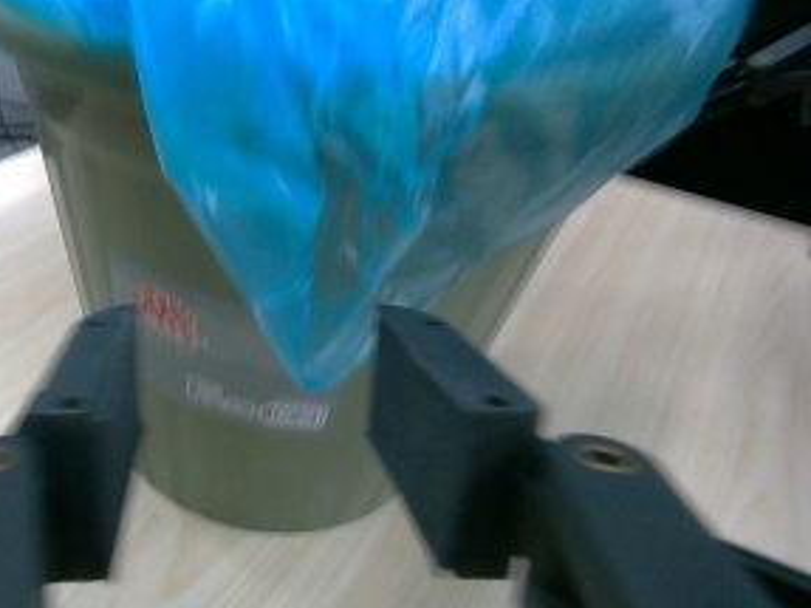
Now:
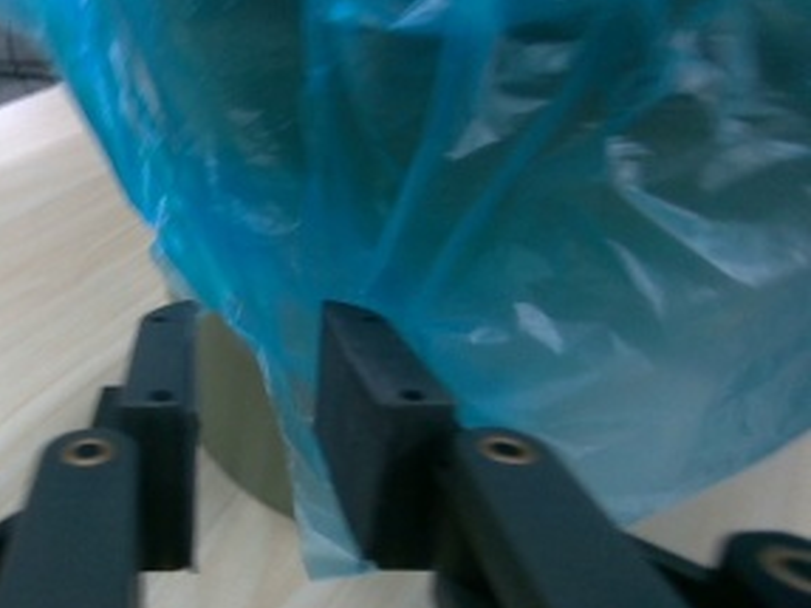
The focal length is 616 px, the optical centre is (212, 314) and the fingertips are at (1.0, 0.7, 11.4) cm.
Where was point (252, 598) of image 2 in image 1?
[162, 584]
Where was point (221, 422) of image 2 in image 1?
[156, 430]
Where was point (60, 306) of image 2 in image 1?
[15, 345]
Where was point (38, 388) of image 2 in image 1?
out of view
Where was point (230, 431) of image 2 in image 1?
[160, 439]
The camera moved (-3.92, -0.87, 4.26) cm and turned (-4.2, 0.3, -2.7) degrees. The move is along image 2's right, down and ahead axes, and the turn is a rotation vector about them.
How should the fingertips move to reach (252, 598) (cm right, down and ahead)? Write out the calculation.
Match in image 1: (162, 584)
Lens distortion: small
Without the rotation = (162, 584) rotated by (4.2, -0.3, 2.7) degrees = (149, 529)
Parallax in x = 149 - 252 = -103 px
Pixels from centre = 149 - 212 = -63 px
Depth = (focal length * move right - pixels from centre * move ahead) / parallax = (616 * (-3.92) - (-63) * 4.26) / (-103) = (-2414.72 - (-268.38)) / (-103) = -2146.34 / (-103) = 20.8 cm
Right of the camera = (x - centre x) * depth / focal length = (252 - 212) * 20.8 / 616 = 1.4 cm
Down from the camera = (y - centre y) * depth / focal length = (598 - 314) * 20.8 / 616 = 9.6 cm
Offset = (right, down, depth) - fingertips = (1.4, 9.6, 20.8) - (1.0, 0.7, 11.4) = (0.4, 8.9, 9.4) cm
Is that point where the fingertips would close? no
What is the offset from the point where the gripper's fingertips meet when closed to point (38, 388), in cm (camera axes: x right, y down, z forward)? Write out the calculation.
Match in image 1: out of view, so can't triangulate
Depth by eye ~ 26.6 cm
Right of the camera = (x - centre x) * depth / focal length = (38 - 212) * 26.6 / 616 = -7.5 cm
Down from the camera = (y - centre y) * depth / focal length = (388 - 314) * 26.6 / 616 = 3.2 cm
Offset = (right, down, depth) - fingertips = (-7.5, 3.2, 26.6) - (1.0, 0.7, 11.4) = (-8.5, 2.5, 15.2) cm
Is that point where the fingertips would close? no
